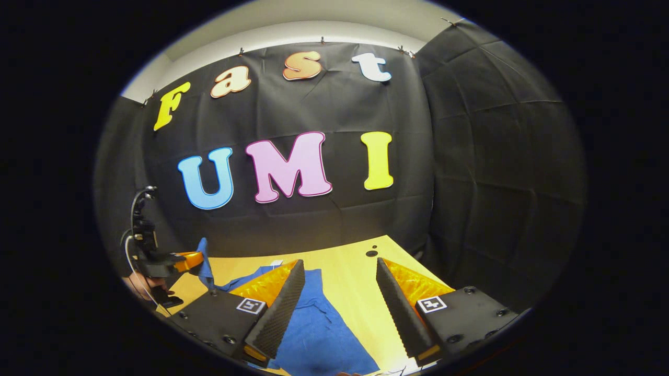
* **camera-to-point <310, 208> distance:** 782 millimeters.
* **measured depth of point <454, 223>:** 743 millimeters.
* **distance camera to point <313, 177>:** 752 millimeters.
